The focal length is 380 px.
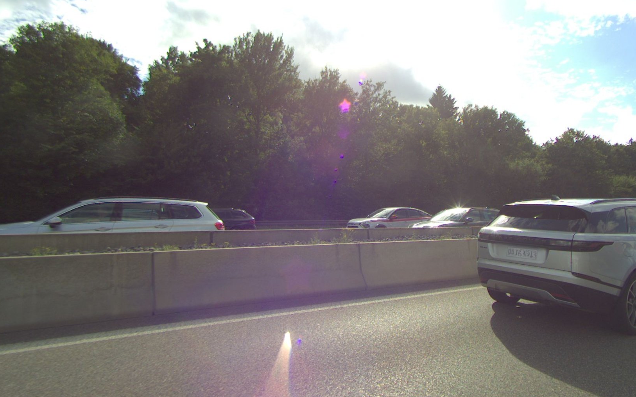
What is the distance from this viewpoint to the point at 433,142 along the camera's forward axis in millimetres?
46602

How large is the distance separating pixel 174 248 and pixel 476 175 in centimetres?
5246

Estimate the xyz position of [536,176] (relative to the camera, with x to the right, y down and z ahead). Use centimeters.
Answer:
(3181, -314, 5548)

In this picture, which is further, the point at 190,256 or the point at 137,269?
the point at 190,256

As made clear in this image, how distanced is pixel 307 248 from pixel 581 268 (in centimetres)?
394

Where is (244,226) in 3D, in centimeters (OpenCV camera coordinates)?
(-138, 51, 732)

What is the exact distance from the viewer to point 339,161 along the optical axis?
130 feet

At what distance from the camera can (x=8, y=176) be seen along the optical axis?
2705 cm

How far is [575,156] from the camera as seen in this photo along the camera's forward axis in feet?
202

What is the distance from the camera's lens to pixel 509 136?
174 feet

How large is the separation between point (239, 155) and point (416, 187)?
2152 centimetres

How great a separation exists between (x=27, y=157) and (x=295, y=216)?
2181cm

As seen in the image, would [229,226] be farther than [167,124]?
No

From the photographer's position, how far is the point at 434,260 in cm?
390

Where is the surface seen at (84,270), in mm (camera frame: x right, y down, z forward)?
(-3009, 890, 5016)

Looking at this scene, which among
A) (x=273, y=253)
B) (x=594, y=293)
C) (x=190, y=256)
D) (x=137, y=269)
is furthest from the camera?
(x=273, y=253)

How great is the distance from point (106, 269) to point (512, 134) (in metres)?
60.1

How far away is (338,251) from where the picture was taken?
272 inches

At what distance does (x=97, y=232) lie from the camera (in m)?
6.16

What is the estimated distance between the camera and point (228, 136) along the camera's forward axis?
3370cm

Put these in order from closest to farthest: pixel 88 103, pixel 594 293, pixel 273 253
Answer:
pixel 594 293, pixel 273 253, pixel 88 103

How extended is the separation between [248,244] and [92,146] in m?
29.5

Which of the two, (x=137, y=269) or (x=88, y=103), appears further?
(x=88, y=103)
